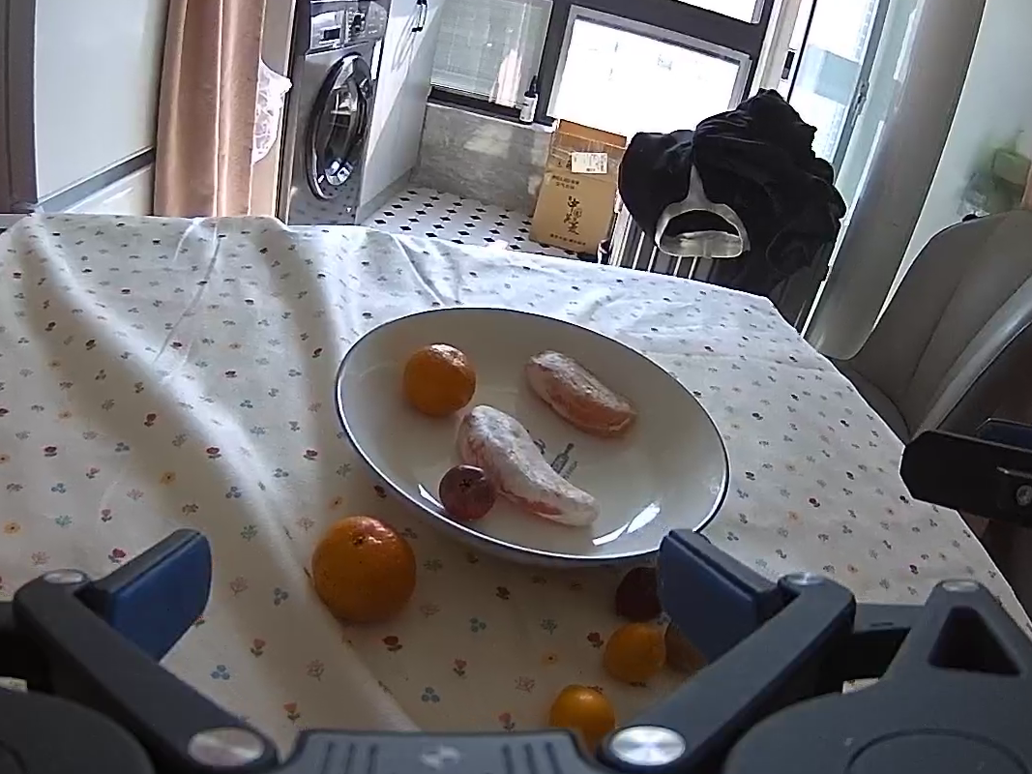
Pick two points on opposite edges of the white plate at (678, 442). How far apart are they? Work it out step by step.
True span ≈ 20.6 cm
Opposite edges: (335, 376), (723, 499)
Span in pixels = sqrt((723 - 335)^2 + (499 - 376)^2) = 407 px
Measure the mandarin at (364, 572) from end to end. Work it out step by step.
True span ≈ 4.5 cm
Opposite edges: (327, 529), (399, 612)
Span in pixels = sqrt((399 - 327)^2 + (612 - 529)^2) = 110 px
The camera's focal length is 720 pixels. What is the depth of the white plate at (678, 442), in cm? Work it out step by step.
Distance = focal length * true span / span in pixels = 720 * 20.6 / 407 = 36.4 cm
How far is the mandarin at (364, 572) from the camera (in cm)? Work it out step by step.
Distance = focal length * true span / span in pixels = 720 * 4.5 / 110 = 29.5 cm
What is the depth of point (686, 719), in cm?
6.3
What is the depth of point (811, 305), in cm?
137.9
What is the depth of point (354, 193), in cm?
228.9
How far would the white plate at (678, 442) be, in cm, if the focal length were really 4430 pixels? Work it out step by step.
Distance = focal length * true span / span in pixels = 4430 * 20.6 / 407 = 224.2 cm
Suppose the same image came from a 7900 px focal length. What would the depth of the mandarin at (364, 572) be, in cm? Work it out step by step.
Distance = focal length * true span / span in pixels = 7900 * 4.5 / 110 = 323.2 cm
